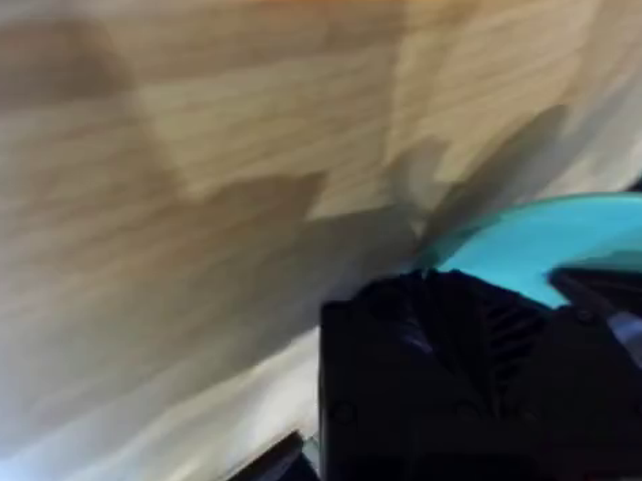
Quick one: the surface at (x=577, y=147) or the plate @ (x=585, y=239), which is farther out from the camera?

surface at (x=577, y=147)

If you stretched a string from the plate @ (x=585, y=239) straight to the surface at (x=46, y=427), how long would it be? Report lengths in inches. Leave out the unit.

7.8

How much more distant than the surface at (x=261, y=436) is the surface at (x=610, y=161)? Report lengths in inches. Leave out the unit.

5.2

